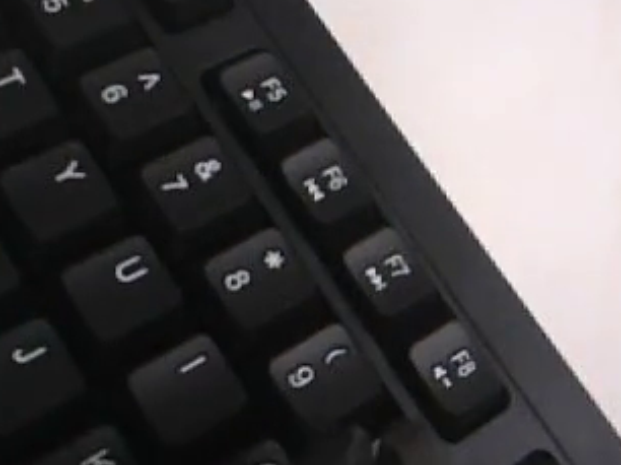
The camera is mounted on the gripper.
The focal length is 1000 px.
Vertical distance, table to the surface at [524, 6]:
0.0 centimetres
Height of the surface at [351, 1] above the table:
0.0 centimetres
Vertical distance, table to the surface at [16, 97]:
2.5 centimetres
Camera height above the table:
17.4 centimetres
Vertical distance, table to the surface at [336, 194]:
2.6 centimetres
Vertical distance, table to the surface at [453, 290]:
2.4 centimetres
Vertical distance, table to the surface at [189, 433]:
2.5 centimetres
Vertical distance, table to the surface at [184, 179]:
2.5 centimetres
